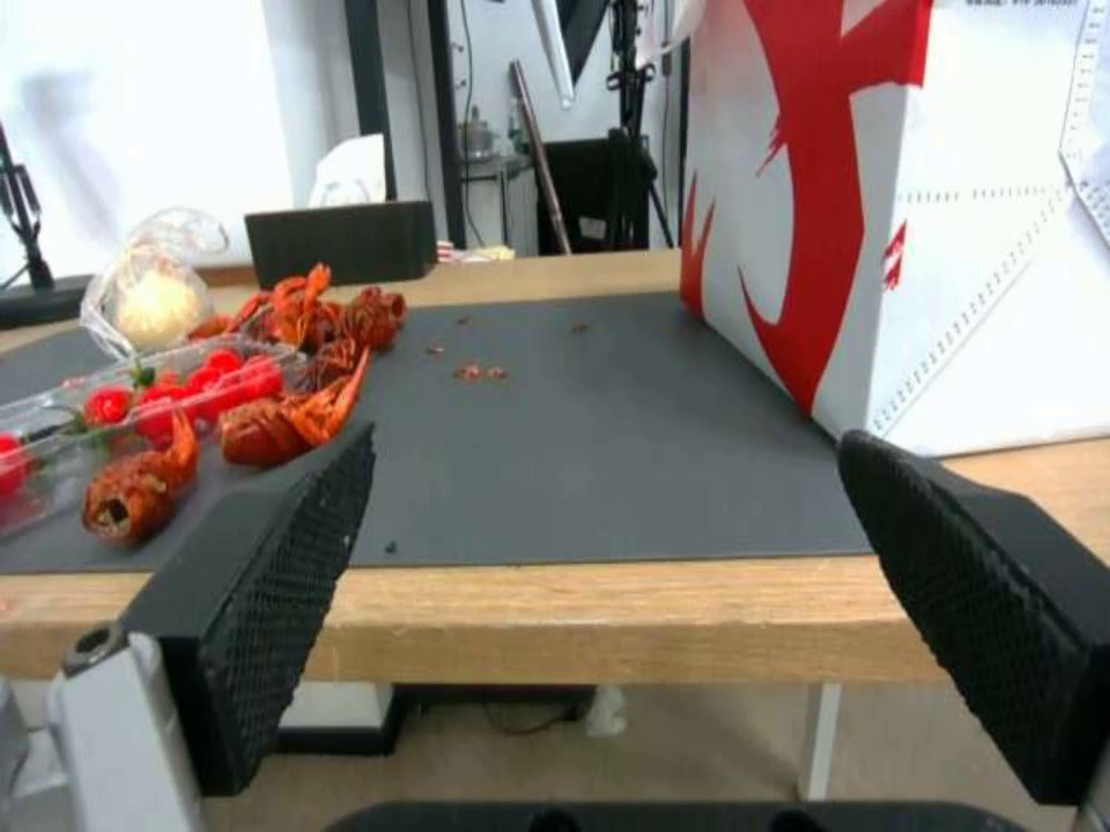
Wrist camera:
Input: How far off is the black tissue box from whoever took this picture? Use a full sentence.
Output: In camera coordinates, the black tissue box has a depth of 75.6 centimeters.
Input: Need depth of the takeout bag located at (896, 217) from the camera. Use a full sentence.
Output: Measured from the camera, the takeout bag located at (896, 217) is 24.9 centimeters away.
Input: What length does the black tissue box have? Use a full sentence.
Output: End to end, the black tissue box spans about 24.5 centimeters.
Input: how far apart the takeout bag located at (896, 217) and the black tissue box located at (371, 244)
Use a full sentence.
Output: The distance of the takeout bag located at (896, 217) from the black tissue box located at (371, 244) is about 65.6 centimeters.
